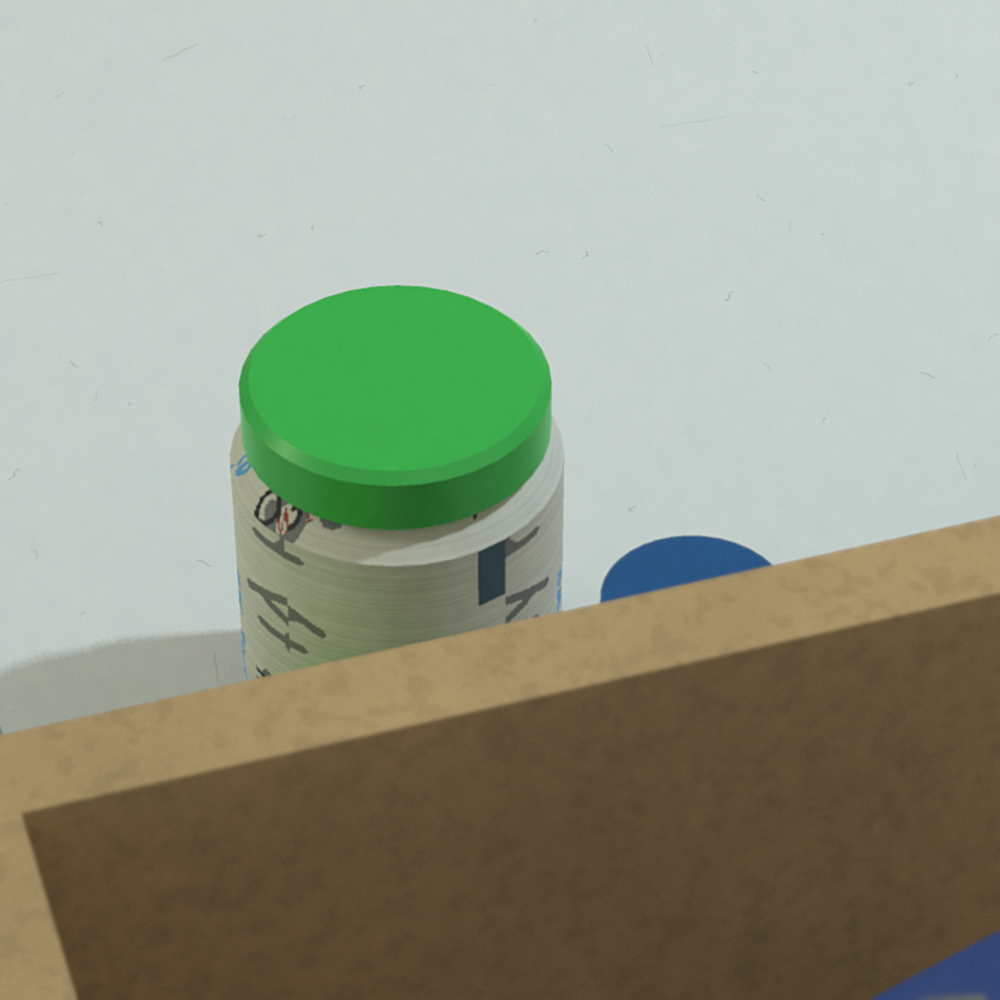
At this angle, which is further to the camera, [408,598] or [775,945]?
[408,598]

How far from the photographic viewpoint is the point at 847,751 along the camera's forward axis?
1.526 feet

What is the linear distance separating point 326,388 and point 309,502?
0.080 feet

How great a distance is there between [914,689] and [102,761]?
107 mm

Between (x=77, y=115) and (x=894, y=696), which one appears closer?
(x=894, y=696)

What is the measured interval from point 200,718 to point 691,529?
366 millimetres

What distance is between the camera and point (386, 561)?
2.205 feet

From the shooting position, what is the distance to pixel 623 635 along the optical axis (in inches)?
17.65

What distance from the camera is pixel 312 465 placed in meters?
0.665

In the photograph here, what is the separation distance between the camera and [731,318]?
2.793 feet

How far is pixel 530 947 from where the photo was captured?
471mm

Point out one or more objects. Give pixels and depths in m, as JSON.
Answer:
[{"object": "jar", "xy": [392, 478], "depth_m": 0.662}]

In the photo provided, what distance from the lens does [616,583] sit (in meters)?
0.559

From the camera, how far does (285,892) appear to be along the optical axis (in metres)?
0.449

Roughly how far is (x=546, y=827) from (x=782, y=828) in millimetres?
35

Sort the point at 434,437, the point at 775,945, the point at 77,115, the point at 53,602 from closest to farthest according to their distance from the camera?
the point at 775,945, the point at 434,437, the point at 53,602, the point at 77,115

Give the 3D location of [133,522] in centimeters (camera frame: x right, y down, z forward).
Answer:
(-8.3, 0.5, 79.5)

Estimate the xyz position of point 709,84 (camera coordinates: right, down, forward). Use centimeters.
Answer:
(5.5, -10.9, 92.6)
